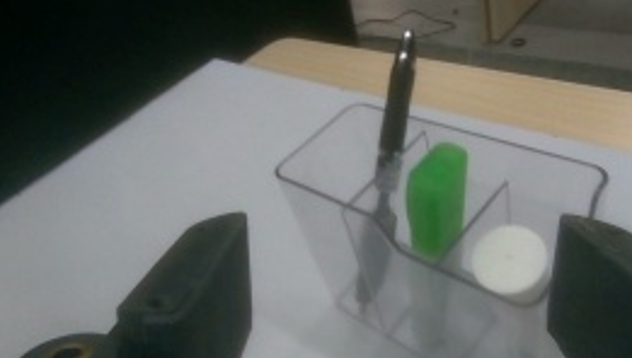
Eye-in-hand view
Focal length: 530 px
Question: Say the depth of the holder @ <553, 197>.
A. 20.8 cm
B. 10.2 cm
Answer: A. 20.8 cm

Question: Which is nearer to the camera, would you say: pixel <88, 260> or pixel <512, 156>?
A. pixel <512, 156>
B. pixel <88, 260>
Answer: A. pixel <512, 156>

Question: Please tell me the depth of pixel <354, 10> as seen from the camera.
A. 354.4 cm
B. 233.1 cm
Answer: B. 233.1 cm

